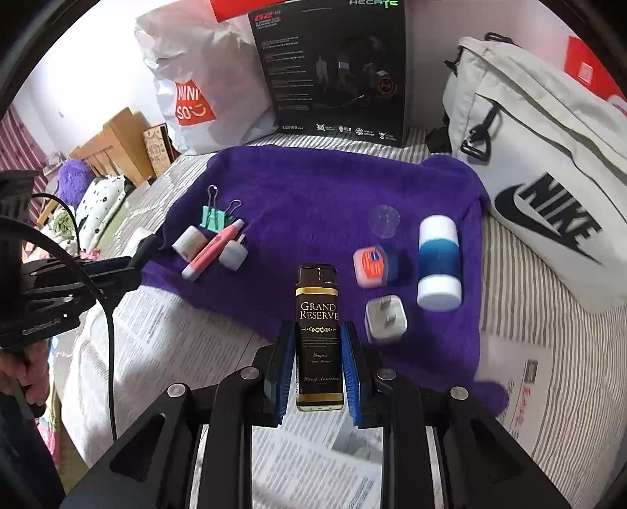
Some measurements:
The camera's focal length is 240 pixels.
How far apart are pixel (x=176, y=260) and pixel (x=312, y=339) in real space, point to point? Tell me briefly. I get 0.217 meters.
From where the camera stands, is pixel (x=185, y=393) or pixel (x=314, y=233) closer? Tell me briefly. Pixel (x=185, y=393), it seems.
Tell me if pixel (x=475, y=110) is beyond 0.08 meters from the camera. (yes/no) Yes
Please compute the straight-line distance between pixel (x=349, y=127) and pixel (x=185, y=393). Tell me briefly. About 0.368 meters.
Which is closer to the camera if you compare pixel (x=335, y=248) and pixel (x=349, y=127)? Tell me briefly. It looks like pixel (x=335, y=248) is nearer.
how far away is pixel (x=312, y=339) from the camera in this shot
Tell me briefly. About 0.115 meters from the camera.
